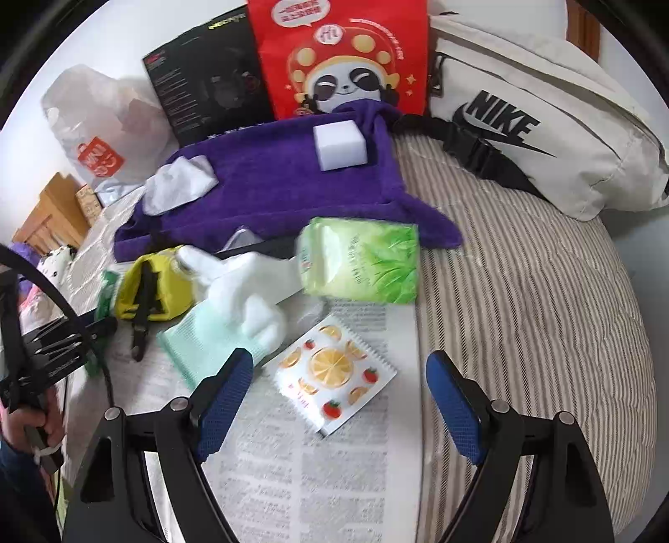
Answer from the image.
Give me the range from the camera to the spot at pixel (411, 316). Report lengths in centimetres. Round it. 17
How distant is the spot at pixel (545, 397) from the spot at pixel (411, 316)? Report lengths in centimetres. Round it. 12
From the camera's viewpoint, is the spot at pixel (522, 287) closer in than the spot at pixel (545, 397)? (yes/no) no
